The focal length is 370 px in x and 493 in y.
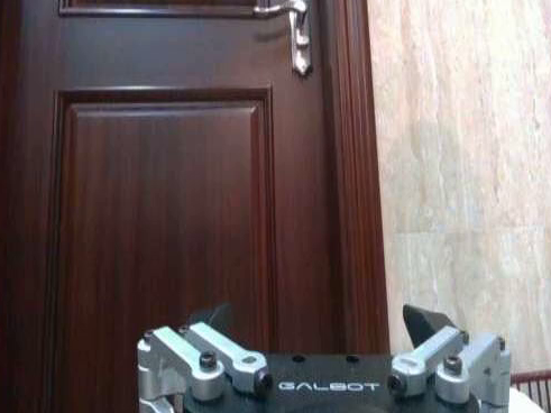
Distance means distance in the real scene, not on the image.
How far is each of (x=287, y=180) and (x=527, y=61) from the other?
55.0cm

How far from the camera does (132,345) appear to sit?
2.426 ft

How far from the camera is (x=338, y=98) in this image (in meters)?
0.717

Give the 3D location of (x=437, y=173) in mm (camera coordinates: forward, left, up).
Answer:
(702, -322, 49)

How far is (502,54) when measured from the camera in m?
0.740

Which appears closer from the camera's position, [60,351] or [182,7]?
[60,351]

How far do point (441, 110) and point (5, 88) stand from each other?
894 millimetres

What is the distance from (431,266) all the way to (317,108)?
13.66 inches

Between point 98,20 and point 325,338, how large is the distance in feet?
2.312

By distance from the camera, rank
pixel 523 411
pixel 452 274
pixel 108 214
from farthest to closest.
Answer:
pixel 108 214, pixel 452 274, pixel 523 411

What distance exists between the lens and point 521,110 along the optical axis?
726mm

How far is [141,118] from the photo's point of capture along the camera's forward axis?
792 millimetres

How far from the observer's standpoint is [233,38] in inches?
32.32

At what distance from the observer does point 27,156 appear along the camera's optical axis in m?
0.769

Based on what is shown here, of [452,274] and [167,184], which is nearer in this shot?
[452,274]

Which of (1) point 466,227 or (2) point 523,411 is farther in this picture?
(1) point 466,227

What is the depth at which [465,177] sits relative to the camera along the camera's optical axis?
70.3 cm

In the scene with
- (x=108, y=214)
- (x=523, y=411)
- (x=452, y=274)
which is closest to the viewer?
(x=523, y=411)

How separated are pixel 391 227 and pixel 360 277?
98mm

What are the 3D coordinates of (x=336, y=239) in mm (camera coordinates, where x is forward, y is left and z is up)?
(725, -124, -50)

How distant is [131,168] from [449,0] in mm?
723

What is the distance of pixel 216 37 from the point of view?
2.688 ft

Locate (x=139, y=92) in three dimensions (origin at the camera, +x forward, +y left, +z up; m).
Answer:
(0.796, 0.286, 0.182)
